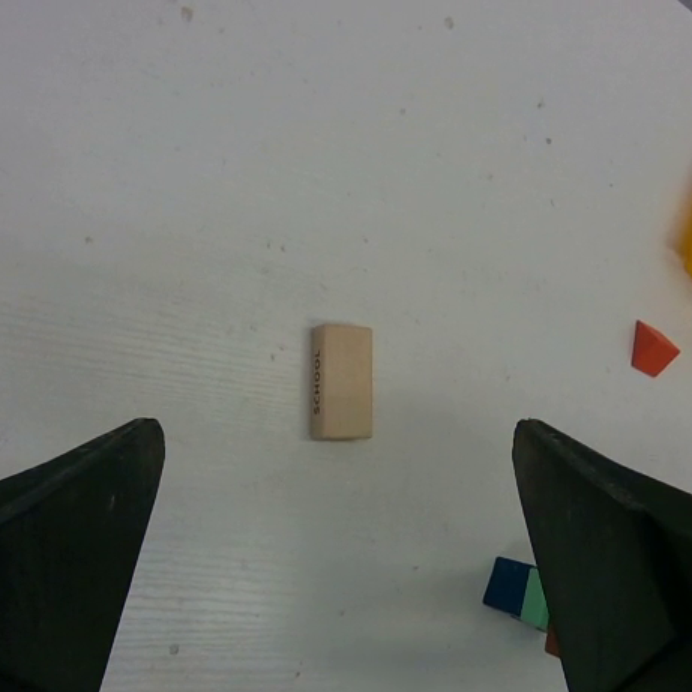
width (the small red block located at (656, 352))	32 mm
measured depth of the small red block located at (656, 352)	447 mm
sensor-to-green block located at (526, 616) distance	328 mm
